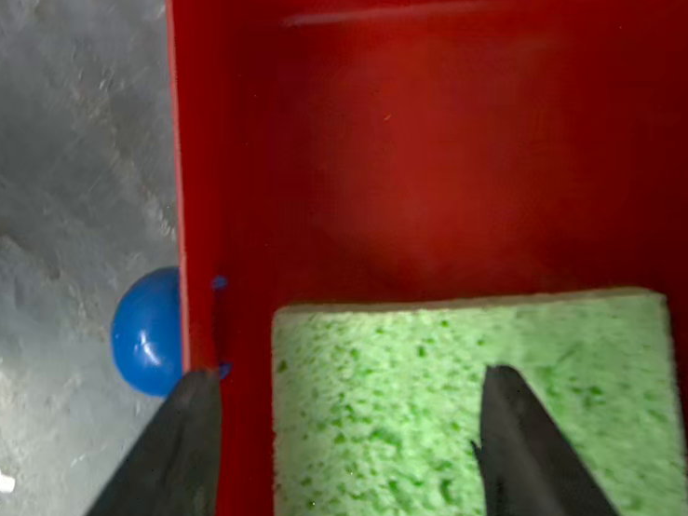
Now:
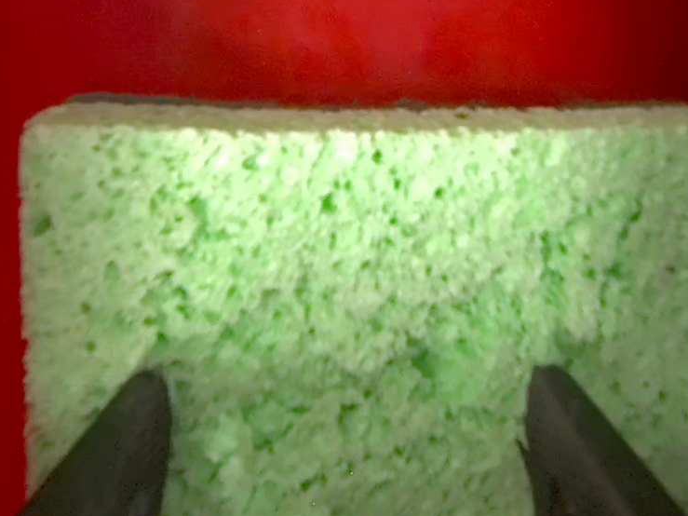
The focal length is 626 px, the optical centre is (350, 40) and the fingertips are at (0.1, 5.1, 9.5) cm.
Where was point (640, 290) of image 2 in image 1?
[611, 401]
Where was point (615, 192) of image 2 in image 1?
[582, 339]
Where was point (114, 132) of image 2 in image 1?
[315, 316]
